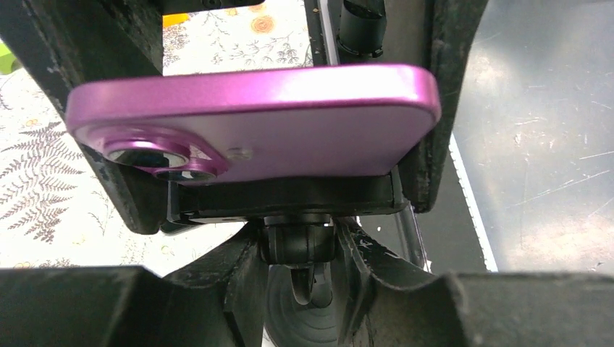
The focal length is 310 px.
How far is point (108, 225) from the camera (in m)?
0.326
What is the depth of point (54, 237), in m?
0.321
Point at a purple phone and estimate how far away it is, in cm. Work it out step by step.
Pixel: (314, 122)
Edges: (73, 136), (440, 116)
Size in the image = √((440 - 73)² + (136 - 116)²) = 368 px
Physical size ≈ 6.6 cm
Distance = focal length × physical size / size in the image = 310 × 6.6 / 368 = 5.6 cm
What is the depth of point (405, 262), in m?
0.082
